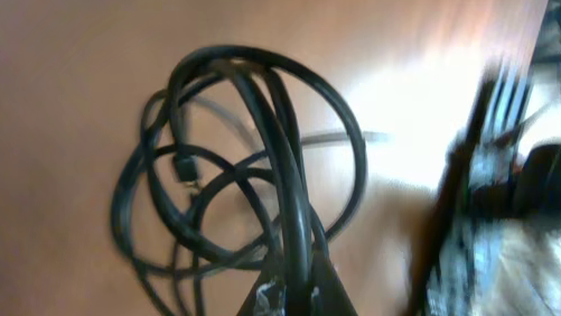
By my estimate, the spot at column 237, row 20 is 15.5 in from the camera.
The range from the camera to the spot at column 437, row 161 is 17.0 in.
Of the spot at column 134, row 306 and the spot at column 317, row 11, the camera is closer to the spot at column 134, row 306.
From the viewpoint of this photo, the spot at column 461, row 151 is 17.5 in away.
A straight line from the spot at column 387, row 94 to the spot at column 317, row 11 would be 5.1 in long.
The range from the camera to the spot at column 240, row 6 is 15.7 in.
